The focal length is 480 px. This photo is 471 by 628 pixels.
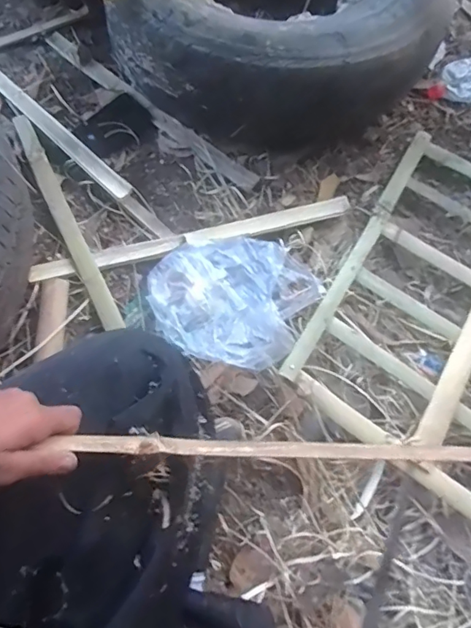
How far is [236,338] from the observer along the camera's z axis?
651 mm

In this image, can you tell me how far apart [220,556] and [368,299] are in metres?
0.387

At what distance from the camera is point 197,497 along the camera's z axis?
511mm

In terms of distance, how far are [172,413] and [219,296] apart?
0.258 m

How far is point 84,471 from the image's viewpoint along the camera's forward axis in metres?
0.428

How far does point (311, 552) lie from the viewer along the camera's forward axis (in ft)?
2.006

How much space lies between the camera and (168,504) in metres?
0.444

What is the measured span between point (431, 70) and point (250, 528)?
83.5 centimetres

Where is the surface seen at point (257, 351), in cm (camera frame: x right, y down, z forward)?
(2.4, 4.0, 62.9)

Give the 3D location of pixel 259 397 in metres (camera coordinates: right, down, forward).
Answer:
(0.028, 0.105, 0.692)

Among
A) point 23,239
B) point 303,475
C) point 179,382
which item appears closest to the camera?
point 179,382

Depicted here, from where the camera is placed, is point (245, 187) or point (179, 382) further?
point (245, 187)

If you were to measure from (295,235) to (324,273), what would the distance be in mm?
72

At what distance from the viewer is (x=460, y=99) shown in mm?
889

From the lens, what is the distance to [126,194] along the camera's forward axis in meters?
0.714

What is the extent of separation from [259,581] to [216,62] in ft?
2.139

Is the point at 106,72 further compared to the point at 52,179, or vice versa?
the point at 106,72

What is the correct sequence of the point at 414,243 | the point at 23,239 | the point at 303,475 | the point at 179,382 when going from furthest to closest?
the point at 414,243
the point at 303,475
the point at 23,239
the point at 179,382

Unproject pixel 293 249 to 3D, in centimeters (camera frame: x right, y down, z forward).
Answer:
(8.5, -10.7, 75.2)

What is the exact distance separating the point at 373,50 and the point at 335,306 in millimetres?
364

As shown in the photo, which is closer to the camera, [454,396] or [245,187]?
[454,396]

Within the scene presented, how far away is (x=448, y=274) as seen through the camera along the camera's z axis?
777 mm

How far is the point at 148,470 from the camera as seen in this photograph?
0.447 m
